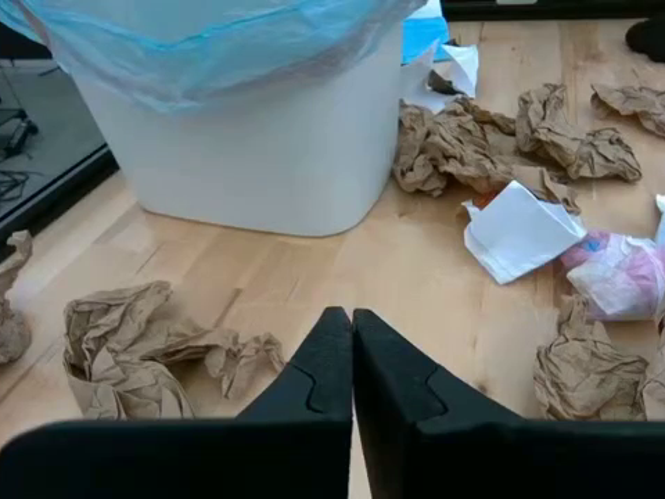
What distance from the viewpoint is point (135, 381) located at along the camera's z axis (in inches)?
8.07

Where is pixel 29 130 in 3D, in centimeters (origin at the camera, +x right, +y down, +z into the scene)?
(-200.0, -78.2, 286.8)

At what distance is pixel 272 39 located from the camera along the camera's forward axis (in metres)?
0.198

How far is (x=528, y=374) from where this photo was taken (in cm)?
20.0

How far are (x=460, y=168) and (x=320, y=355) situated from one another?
0.273 m

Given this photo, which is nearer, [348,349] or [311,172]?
[348,349]

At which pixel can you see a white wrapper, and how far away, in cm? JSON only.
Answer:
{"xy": [520, 232], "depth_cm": 24.7}

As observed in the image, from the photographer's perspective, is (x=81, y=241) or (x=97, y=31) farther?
(x=81, y=241)

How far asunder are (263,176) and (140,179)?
106 mm

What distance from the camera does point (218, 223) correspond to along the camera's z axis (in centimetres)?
32.2

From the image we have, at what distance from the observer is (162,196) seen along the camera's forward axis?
0.323 meters

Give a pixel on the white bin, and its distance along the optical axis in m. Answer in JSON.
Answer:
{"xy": [243, 139], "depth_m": 0.255}

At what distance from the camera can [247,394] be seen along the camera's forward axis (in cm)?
20.6

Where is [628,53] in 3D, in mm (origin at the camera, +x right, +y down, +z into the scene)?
(349, -231, 540)

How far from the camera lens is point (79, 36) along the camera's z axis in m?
0.206

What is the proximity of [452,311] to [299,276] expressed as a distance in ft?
0.296

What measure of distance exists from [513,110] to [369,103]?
9.53 inches

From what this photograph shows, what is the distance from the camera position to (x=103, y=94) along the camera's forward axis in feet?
0.873

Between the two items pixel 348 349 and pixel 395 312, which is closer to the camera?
pixel 348 349
